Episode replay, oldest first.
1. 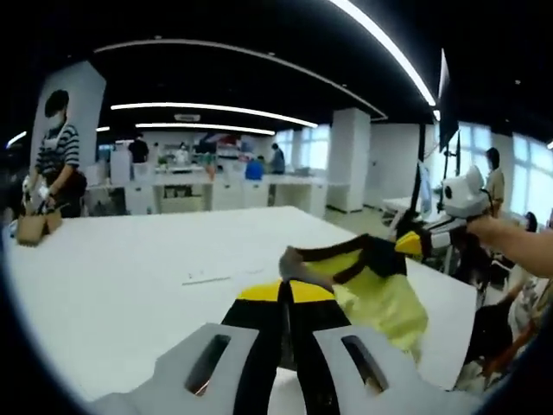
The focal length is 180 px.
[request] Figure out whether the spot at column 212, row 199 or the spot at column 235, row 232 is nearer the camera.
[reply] Depth-wise, of the spot at column 235, row 232 and the spot at column 212, row 199, the nearer is the spot at column 235, row 232.
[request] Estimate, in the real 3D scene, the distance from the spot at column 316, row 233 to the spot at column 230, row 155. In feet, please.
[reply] A straight line from the spot at column 316, row 233 to the spot at column 230, row 155 would be 17 ft long.
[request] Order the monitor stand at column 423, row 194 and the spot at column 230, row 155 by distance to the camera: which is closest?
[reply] Checking the monitor stand at column 423, row 194 against the spot at column 230, row 155, the one with less depth is the monitor stand at column 423, row 194.
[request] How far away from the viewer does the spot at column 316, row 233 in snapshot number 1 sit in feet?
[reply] The depth of the spot at column 316, row 233 in snapshot number 1 is 3 ft.
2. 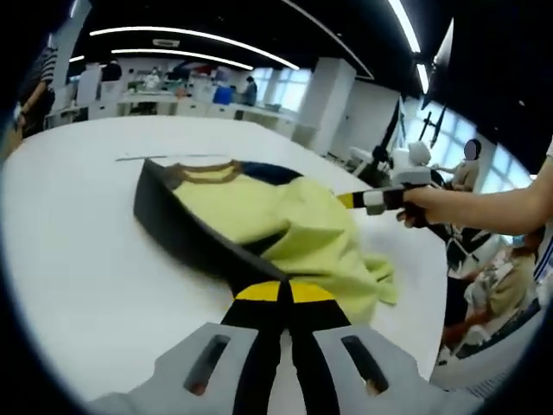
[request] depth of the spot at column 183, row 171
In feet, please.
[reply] From the viewpoint of this photo, the spot at column 183, row 171 is 1 ft away.
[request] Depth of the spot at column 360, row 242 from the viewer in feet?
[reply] From the viewpoint of this photo, the spot at column 360, row 242 is 1 ft away.
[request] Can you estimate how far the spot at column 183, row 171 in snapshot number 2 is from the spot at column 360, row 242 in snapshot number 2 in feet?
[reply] The 3D distance between the spot at column 360, row 242 in snapshot number 2 and the spot at column 183, row 171 in snapshot number 2 comes to 1 ft.
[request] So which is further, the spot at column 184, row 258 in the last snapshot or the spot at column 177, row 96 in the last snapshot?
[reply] Depth comparison of the spot at column 184, row 258 in the last snapshot and the spot at column 177, row 96 in the last snapshot: the farther is the spot at column 177, row 96 in the last snapshot.
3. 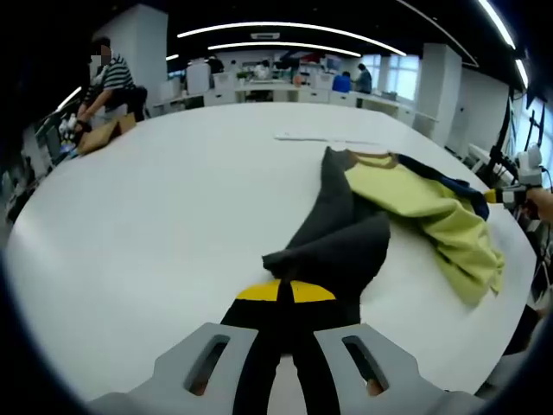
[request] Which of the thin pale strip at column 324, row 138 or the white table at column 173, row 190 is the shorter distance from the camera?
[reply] Of the thin pale strip at column 324, row 138 and the white table at column 173, row 190, the lower depth value goes to the white table.
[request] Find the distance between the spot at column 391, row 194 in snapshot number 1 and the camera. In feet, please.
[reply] The estimated depth of the spot at column 391, row 194 in snapshot number 1 from the camera is 13 ft.
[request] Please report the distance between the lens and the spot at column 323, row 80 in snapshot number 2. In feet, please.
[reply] The depth of the spot at column 323, row 80 in snapshot number 2 is 11 ft.
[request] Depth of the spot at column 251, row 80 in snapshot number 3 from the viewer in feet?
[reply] The camera sees the spot at column 251, row 80 in snapshot number 3 at a depth of 14 ft.
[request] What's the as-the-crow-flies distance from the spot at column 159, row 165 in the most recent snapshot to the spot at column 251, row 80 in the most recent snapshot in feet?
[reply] The estimated distance from the spot at column 251, row 80 in the most recent snapshot to the spot at column 159, row 165 in the most recent snapshot is 17 ft.
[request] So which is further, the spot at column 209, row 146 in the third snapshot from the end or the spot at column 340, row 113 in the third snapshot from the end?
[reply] Between the spot at column 209, row 146 in the third snapshot from the end and the spot at column 340, row 113 in the third snapshot from the end, the one lying at greater depth is the spot at column 209, row 146 in the third snapshot from the end.
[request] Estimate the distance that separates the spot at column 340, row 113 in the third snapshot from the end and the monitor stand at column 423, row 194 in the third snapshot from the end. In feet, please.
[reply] The straight-line distance between the spot at column 340, row 113 in the third snapshot from the end and the monitor stand at column 423, row 194 in the third snapshot from the end is 13 ft.
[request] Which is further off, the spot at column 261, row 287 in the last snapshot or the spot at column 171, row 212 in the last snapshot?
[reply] Depth comparison of the spot at column 261, row 287 in the last snapshot and the spot at column 171, row 212 in the last snapshot: the farther is the spot at column 171, row 212 in the last snapshot.
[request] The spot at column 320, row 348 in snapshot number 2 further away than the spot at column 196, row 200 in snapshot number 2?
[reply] no
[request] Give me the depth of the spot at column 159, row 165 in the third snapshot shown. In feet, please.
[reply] From where the picture was taken, the spot at column 159, row 165 in the third snapshot shown is about 1 ft away.
